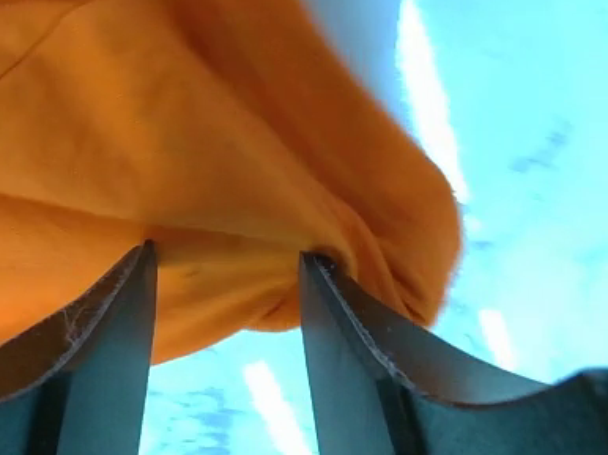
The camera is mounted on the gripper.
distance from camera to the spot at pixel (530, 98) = 0.147 m
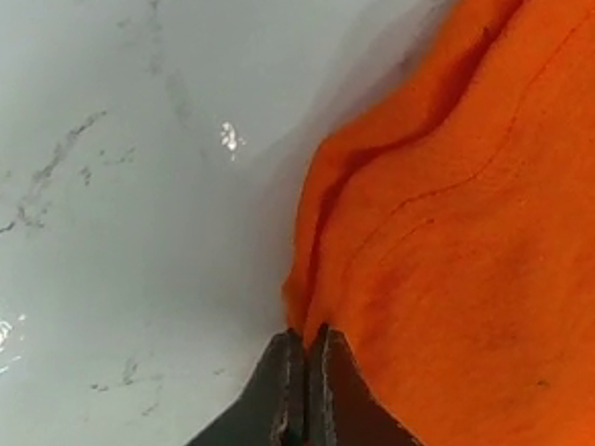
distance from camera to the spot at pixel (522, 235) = 0.167 m
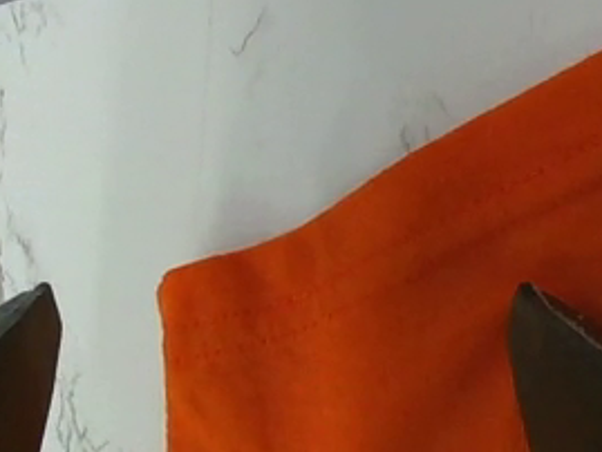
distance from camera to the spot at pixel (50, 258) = 0.240 m
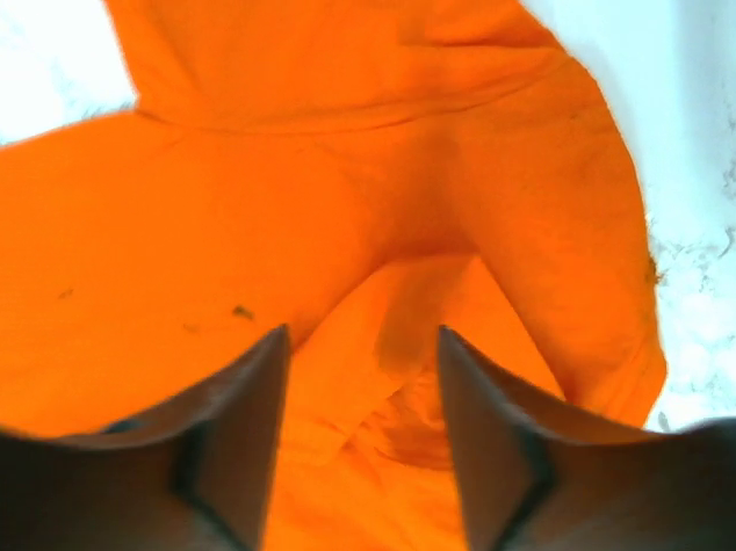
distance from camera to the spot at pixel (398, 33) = 0.200 m
